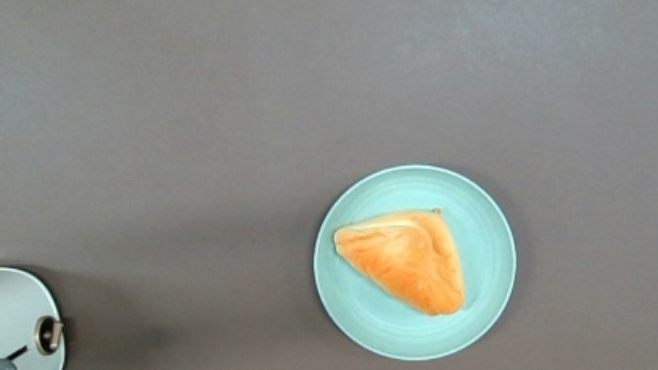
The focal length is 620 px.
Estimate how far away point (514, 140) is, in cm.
61.3
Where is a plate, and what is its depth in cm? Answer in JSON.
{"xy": [382, 324], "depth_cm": 64.2}
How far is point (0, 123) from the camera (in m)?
0.614
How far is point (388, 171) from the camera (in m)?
0.611
